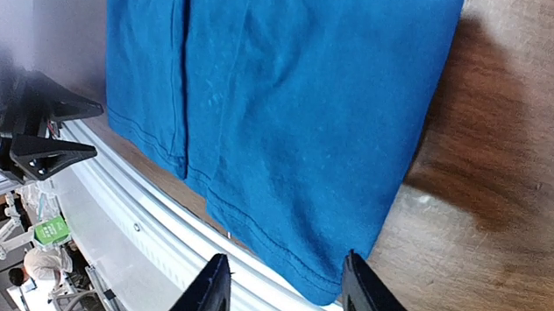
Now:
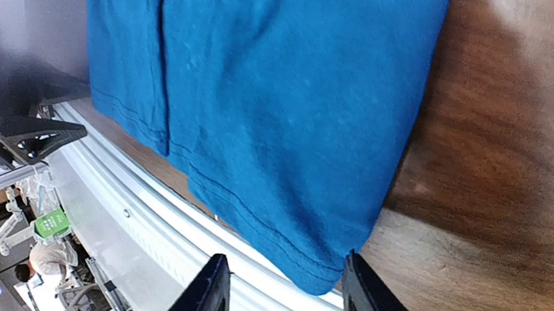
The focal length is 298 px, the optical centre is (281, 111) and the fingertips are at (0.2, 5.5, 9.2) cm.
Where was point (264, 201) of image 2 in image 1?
[278, 224]
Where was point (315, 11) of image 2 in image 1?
[331, 70]
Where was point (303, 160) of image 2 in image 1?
[314, 192]
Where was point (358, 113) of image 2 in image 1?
[363, 158]
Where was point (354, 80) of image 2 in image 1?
[361, 131]
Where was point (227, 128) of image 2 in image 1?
[247, 161]
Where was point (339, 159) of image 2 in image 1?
[346, 193]
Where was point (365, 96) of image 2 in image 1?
[370, 145]
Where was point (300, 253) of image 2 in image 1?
[309, 269]
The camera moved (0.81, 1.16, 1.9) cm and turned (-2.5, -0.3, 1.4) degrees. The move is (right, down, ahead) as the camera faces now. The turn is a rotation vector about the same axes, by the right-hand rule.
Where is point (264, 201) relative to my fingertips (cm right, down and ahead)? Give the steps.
Same point in image 1: (278, 224)
Lens distortion: small
Corrected for the turn = (278, 224) rotated by (2.5, 0.3, -1.4) degrees = (282, 209)
Shift in x = 282 - 264 = 18 px
Pixels from centre = 282 - 281 = 1 px
Depth = (focal length × move right - pixels from centre × move ahead) / shift = (298 × 0.81 - 1 × 1.9) / 18 = (241.38 - 1.9) / 18 = 239.48 / 18 = 13.3 cm
Right of the camera = (x - centre x) × depth / focal length = (264 - 281) × 13.3 / 298 = -0.8 cm
Down from the camera = (y - centre y) × depth / focal length = (201 - 111) × 13.3 / 298 = 4.0 cm
Offset = (right, down, depth) - fingertips = (-0.8, 4.0, 13.3) - (0.2, 5.5, 9.2) = (-1.0, -1.5, 4.1) cm
Between the fingers? no
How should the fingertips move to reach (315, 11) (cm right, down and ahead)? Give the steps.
Same point in image 1: (331, 70)
Lens distortion: small
Corrected for the turn = (331, 70) rotated by (2.5, 0.3, -1.4) degrees = (332, 55)
Shift in y = 55 - 11 = 44 px
Pixels from centre = 55 - 111 = -56 px
Depth = (focal length × move down - pixels from centre × move ahead) / shift = (298 × 1.16 - (-56) × 1.9) / 44 = (345.68 - (-106.4)) / 44 = 452.08 / 44 = 10.3 cm
Right of the camera = (x - centre x) × depth / focal length = (315 - 281) × 10.3 / 298 = 1.2 cm
Down from the camera = (y - centre y) × depth / focal length = (11 - 111) × 10.3 / 298 = -3.5 cm
Offset = (right, down, depth) - fingertips = (1.2, -3.5, 10.3) - (0.2, 5.5, 9.2) = (1.0, -9.0, 1.1) cm
Between the fingers? no
